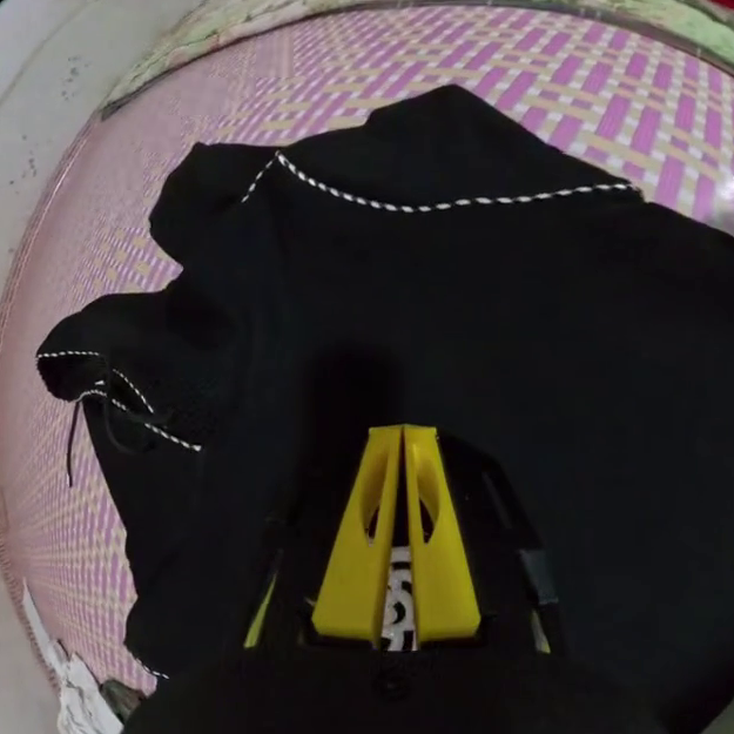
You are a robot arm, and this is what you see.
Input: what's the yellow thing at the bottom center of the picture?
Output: the gripper's fingers
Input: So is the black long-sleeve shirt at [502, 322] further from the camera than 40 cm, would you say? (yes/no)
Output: No.
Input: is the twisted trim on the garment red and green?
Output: no, the trim is black and white.
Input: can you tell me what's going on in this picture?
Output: a gripper with yellow fingers is held over a black garment with black and white trim, spread out on a pink and white patterned woven surface.
